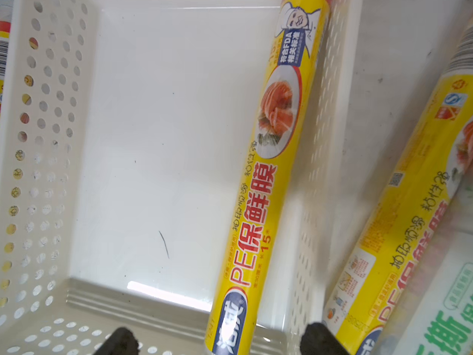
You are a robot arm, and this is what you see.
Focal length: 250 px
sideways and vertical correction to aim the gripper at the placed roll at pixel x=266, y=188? Right 41 millimeters and up 7 millimeters
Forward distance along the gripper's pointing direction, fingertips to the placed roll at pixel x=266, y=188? 118 millimeters
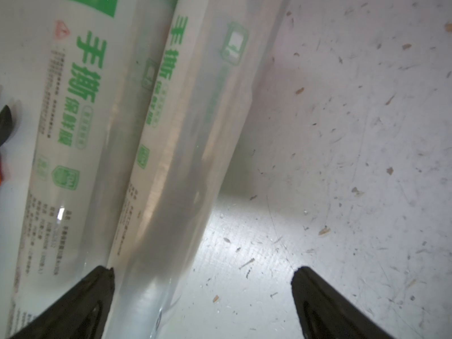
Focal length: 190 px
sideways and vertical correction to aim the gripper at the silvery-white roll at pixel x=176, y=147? Left 12 millimeters and up 59 millimeters
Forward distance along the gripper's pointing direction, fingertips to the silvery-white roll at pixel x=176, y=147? 15 millimeters
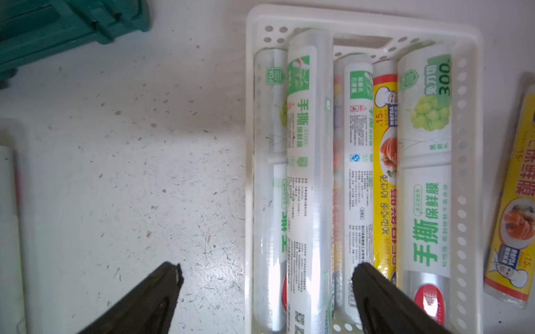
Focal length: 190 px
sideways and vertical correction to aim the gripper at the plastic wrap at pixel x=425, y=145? Right 165 millimeters and up 19 millimeters
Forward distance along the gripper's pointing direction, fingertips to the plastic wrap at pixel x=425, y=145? 119 millimeters
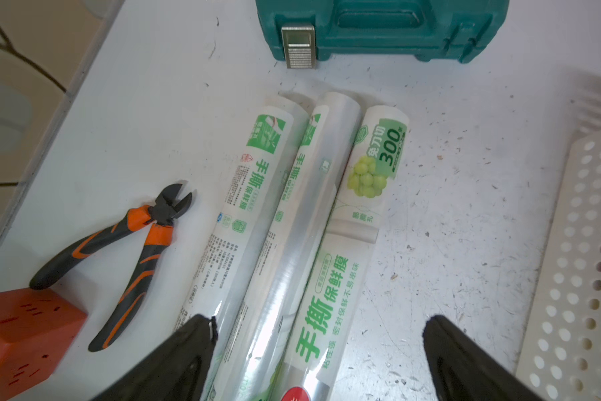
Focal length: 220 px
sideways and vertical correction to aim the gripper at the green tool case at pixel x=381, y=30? Right 62 millimeters and up 128 millimeters
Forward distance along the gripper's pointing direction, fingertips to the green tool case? 211 millimeters
